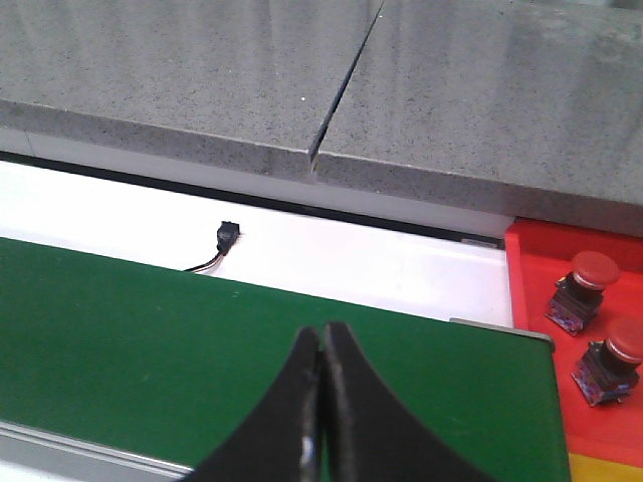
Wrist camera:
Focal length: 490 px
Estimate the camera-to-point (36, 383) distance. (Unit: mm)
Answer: 333 millimetres
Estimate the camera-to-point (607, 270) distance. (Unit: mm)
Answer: 426 millimetres
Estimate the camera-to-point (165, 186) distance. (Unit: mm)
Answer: 607 millimetres
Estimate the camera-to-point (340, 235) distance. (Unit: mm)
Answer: 555 millimetres
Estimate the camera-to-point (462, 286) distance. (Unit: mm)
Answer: 506 millimetres
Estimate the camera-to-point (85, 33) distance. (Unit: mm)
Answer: 698 millimetres
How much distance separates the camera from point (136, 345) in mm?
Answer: 357 millimetres
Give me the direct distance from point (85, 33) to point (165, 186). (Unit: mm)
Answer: 276 millimetres
